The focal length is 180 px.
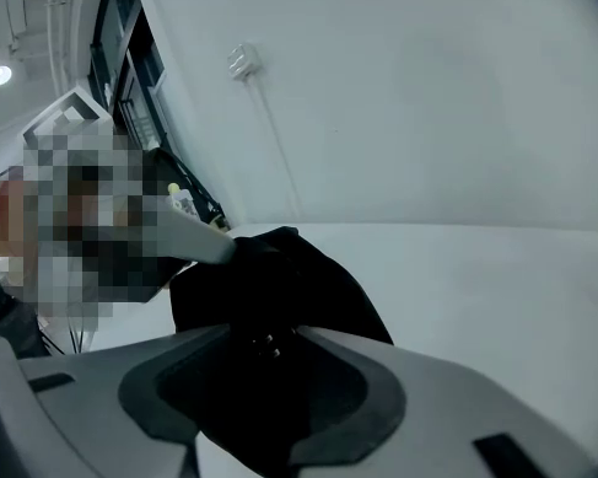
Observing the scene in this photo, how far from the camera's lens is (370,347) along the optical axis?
71mm

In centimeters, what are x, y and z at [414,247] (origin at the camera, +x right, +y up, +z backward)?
(18.7, -1.4, -28.6)

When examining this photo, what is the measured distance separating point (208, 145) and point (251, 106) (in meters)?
0.264

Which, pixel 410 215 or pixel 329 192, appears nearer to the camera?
pixel 410 215

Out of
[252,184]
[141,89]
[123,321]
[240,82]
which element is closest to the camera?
[123,321]

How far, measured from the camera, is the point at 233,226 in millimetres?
790

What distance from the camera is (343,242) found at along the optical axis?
372mm

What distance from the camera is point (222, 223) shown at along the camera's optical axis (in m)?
0.783

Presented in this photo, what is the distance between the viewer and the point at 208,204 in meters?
0.773

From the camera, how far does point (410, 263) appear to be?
257 millimetres

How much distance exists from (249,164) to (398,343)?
62.0 centimetres

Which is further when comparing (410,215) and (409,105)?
(410,215)

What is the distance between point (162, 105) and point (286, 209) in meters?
1.661

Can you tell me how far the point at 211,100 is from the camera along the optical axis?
519 millimetres

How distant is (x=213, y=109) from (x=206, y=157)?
0.193 meters

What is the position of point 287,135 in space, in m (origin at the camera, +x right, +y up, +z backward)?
(-0.023, 0.286, -0.476)

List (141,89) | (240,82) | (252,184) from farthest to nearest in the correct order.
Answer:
1. (141,89)
2. (252,184)
3. (240,82)

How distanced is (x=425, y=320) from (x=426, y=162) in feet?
1.090

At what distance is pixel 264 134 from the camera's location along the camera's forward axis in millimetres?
507

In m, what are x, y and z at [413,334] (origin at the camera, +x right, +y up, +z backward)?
(0.115, -0.092, -0.162)

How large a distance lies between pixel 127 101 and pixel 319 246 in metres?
2.881

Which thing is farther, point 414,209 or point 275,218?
point 275,218

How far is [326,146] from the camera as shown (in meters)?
0.445
